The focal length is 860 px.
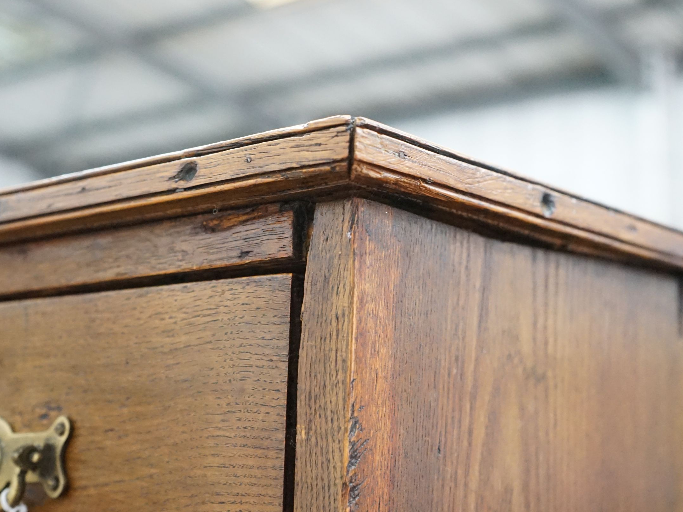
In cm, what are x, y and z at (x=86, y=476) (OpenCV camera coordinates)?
(-16, 14, 54)

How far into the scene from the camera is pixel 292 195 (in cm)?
47

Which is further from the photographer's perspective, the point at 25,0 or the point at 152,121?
the point at 152,121

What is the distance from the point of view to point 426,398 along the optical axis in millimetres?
481

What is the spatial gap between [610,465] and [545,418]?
0.29ft

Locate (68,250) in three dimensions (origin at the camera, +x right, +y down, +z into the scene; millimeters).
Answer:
(-191, -4, 588)

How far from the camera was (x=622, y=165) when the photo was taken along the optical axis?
4.20 m

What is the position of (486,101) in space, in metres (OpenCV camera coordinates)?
(0.77, -0.83, 4.63)

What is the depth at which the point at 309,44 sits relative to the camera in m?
4.15

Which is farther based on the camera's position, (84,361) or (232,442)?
(84,361)

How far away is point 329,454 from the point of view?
43 centimetres

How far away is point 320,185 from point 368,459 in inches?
5.7

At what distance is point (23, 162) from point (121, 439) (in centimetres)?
575

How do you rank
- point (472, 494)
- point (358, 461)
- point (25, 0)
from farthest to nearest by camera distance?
point (25, 0) → point (472, 494) → point (358, 461)

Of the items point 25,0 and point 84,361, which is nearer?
point 84,361

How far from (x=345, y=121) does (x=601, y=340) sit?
0.98ft

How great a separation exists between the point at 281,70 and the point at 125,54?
802 millimetres

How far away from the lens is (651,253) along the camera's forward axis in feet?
2.18

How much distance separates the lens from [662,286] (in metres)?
0.71

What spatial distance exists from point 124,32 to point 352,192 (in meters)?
3.97

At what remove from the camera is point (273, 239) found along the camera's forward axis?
0.48 meters

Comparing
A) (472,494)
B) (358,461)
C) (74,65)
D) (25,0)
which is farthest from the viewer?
(74,65)

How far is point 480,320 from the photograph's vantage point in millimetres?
529
